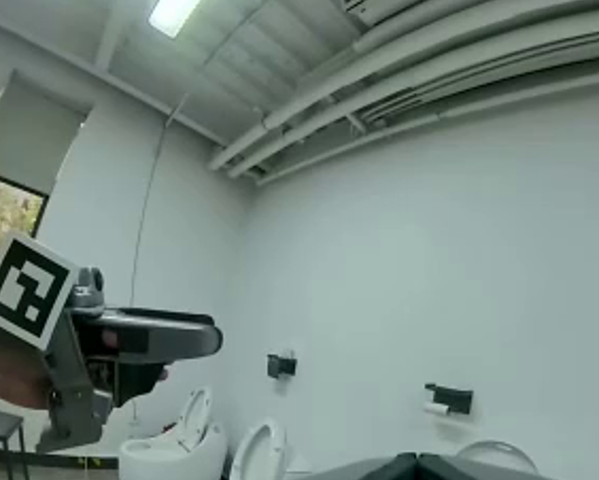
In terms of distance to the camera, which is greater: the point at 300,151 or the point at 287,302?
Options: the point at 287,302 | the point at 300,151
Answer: the point at 300,151
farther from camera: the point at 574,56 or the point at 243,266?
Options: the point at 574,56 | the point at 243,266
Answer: the point at 243,266
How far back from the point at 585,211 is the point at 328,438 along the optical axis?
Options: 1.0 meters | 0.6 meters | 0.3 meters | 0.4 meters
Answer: 0.6 meters
